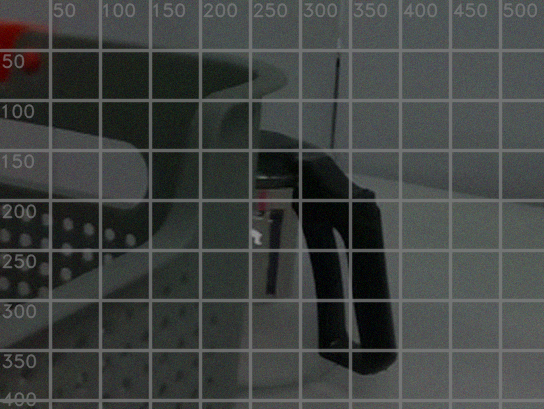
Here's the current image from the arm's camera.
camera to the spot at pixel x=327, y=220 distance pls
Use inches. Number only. 21.3
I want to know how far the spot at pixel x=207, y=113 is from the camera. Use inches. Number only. 12.0
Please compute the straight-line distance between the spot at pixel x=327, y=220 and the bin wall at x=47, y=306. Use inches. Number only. 11.7
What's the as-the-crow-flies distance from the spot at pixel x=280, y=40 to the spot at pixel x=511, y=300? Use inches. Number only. 11.6
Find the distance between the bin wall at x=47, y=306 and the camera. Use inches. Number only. 10.0
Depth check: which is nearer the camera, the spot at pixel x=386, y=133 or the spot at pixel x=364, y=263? spot at pixel x=364, y=263
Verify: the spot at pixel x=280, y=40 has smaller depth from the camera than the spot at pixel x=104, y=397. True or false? false
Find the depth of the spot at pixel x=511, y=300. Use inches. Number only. 27.7
